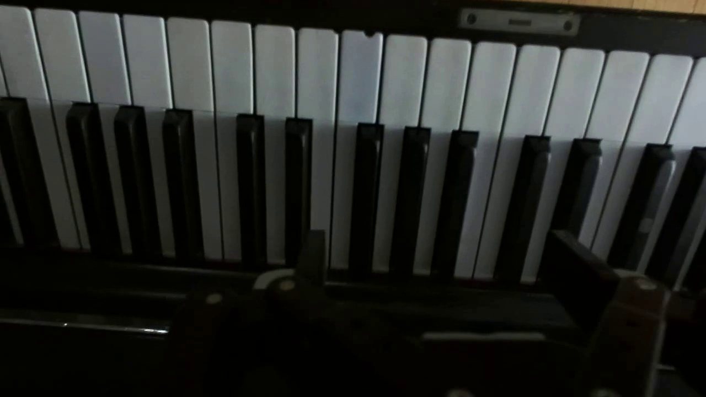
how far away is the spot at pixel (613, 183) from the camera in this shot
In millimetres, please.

Approx. 242 millimetres.

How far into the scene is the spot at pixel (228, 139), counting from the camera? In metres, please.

Approx. 0.237 metres.

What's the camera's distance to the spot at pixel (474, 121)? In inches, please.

Approx. 9.1 inches.

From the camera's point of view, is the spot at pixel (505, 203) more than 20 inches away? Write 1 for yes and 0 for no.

0

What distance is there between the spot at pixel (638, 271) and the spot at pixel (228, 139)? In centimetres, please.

Approx. 27.0 centimetres.

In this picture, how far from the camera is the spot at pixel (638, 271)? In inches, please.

Approx. 10.3 inches.

